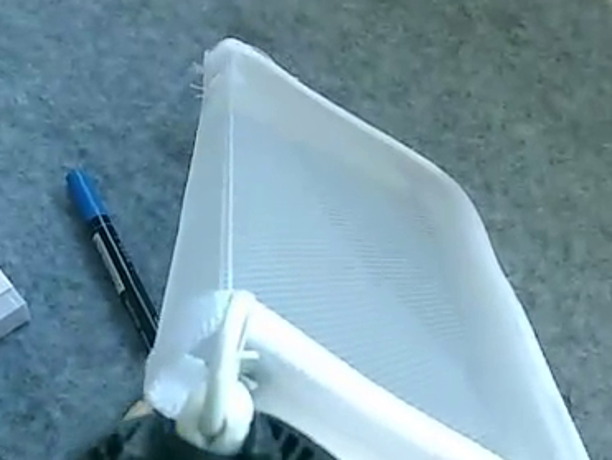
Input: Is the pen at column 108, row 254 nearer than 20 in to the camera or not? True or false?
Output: true
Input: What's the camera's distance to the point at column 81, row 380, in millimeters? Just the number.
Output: 278
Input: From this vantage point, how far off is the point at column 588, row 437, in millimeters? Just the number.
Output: 313
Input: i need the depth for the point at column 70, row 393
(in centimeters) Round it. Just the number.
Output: 27
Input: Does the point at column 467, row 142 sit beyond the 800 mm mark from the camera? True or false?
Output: false
